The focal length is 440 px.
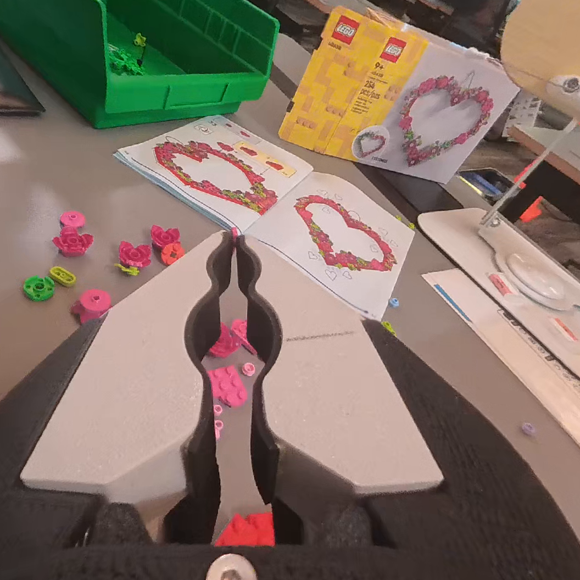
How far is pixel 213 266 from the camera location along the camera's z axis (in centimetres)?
11.6

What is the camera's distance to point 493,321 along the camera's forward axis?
409 millimetres

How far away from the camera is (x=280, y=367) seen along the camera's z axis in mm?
85

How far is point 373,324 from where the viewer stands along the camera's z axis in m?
0.099

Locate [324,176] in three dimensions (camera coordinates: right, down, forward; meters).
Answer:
(0.032, -0.119, 0.466)

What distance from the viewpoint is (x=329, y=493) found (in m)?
0.068

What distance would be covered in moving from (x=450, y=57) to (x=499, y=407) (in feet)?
1.144

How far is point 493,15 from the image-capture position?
380.9 cm

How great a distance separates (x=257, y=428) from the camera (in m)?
0.076

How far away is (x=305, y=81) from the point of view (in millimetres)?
456

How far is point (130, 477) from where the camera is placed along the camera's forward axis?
64 millimetres

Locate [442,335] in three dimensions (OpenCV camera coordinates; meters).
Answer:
(0.115, 0.035, 0.365)

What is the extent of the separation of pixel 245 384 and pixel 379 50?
364 millimetres

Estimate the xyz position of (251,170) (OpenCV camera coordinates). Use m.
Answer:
(-0.040, -0.115, 0.419)
